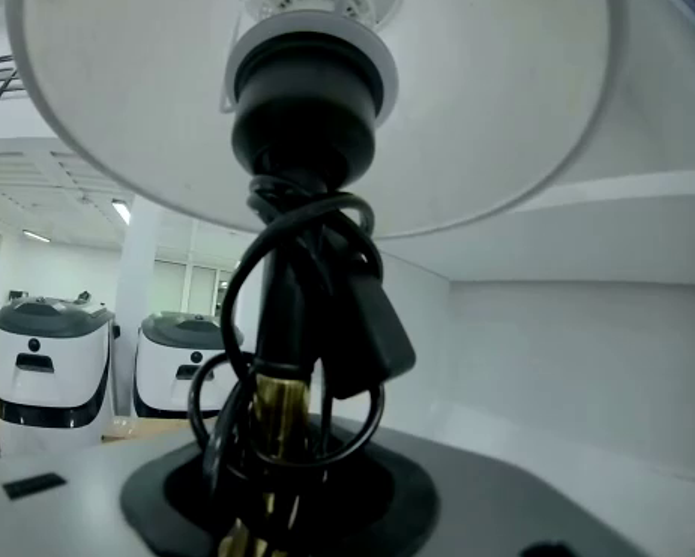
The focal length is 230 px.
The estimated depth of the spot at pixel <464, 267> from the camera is 331mm.
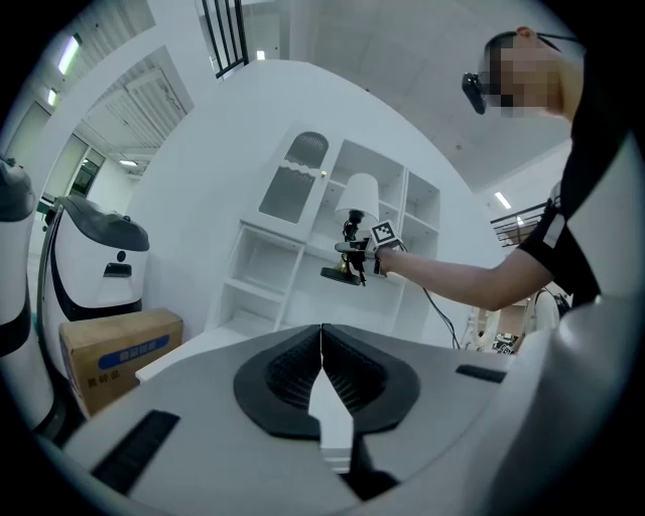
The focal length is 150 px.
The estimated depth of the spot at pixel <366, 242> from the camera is 425mm.
